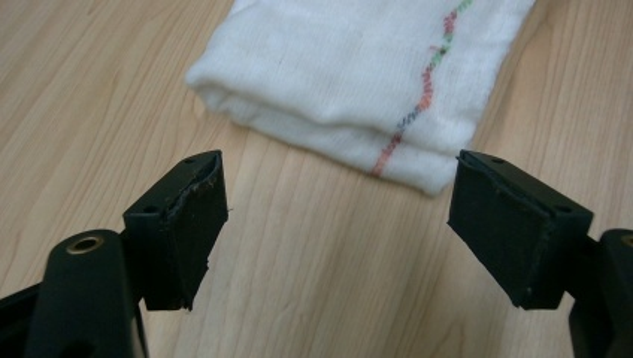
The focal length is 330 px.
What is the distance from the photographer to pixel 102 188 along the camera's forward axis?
7.19 inches

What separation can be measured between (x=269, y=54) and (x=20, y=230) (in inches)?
7.02

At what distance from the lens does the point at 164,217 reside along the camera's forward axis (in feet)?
0.22

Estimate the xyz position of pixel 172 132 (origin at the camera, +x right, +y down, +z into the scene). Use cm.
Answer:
(-8.2, -2.7, 18.4)

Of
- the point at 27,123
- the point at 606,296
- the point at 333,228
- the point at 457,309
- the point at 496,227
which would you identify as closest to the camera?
the point at 606,296

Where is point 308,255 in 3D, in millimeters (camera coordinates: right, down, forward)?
(-4, 34, 142)

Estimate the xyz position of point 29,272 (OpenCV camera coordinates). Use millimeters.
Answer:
(-156, 51, 175)

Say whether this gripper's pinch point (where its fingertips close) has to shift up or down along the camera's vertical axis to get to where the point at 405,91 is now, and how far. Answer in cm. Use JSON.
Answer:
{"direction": "up", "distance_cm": 3.9}

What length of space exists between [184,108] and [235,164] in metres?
0.05

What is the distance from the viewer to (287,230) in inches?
5.85

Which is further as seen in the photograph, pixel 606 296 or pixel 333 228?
pixel 333 228

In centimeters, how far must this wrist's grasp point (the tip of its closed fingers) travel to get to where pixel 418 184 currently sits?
4.3

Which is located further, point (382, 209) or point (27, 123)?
point (27, 123)

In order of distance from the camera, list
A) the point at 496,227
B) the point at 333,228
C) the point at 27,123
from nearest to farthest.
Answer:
the point at 496,227 → the point at 333,228 → the point at 27,123

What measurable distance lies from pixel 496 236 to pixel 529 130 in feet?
0.27

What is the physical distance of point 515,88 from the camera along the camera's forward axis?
146mm

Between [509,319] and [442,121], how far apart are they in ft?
0.26

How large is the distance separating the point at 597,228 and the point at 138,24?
0.28 m

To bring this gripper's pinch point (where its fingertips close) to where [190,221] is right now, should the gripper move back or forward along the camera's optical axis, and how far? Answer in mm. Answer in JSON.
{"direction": "back", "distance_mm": 34}

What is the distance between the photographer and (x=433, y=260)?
0.13 m

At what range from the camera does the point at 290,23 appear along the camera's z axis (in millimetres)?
147

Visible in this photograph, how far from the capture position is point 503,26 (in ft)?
0.47

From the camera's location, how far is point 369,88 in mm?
137

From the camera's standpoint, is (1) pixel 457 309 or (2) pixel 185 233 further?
(1) pixel 457 309

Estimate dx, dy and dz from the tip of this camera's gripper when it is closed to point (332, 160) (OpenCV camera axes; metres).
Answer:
(-0.002, -0.011, 0.044)

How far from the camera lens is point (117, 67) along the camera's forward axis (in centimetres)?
21.5

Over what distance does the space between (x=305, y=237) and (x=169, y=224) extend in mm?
83
